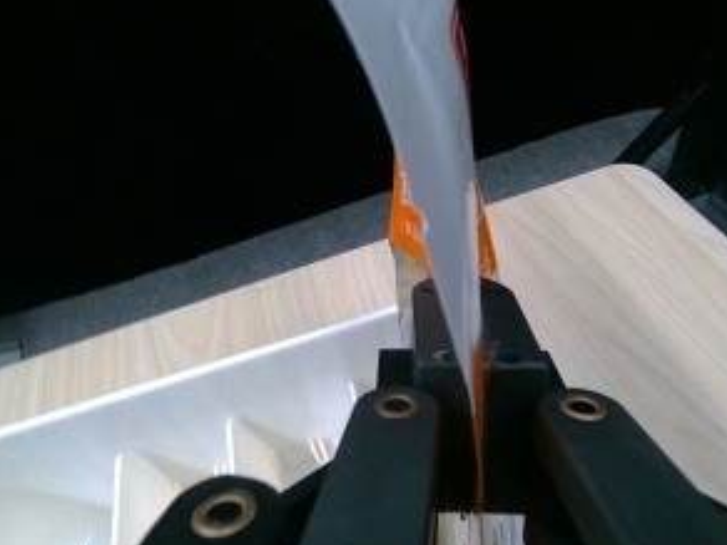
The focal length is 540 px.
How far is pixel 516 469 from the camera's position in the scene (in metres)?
0.077

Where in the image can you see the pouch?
(441,167)

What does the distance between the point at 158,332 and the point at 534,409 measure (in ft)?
1.136

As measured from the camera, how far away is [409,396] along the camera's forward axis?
2.89 inches

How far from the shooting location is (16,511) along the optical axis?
247 millimetres

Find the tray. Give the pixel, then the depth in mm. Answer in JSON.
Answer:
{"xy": [123, 411], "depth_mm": 233}

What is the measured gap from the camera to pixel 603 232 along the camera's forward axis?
367mm

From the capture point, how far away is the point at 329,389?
0.843ft

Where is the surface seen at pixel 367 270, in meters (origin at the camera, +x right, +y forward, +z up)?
(0.004, 0.380, 0.002)

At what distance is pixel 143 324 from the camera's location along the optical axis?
1.259 ft

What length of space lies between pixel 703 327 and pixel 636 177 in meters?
0.140

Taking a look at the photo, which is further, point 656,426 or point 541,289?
point 541,289

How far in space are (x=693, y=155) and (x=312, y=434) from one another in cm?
114.4

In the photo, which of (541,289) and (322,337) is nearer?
(322,337)

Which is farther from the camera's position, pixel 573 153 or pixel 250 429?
pixel 573 153

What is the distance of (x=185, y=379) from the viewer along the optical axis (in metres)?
0.230

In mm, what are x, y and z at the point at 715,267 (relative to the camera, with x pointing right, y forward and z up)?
(226, 330, 3)

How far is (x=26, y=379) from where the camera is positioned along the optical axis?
1.218 ft

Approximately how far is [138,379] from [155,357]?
0.018 meters
